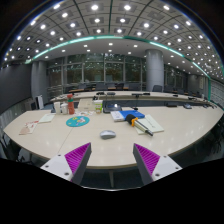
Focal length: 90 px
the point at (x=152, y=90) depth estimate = 3609 mm
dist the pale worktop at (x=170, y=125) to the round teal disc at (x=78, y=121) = 813 mm
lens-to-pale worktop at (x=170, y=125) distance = 631 mm
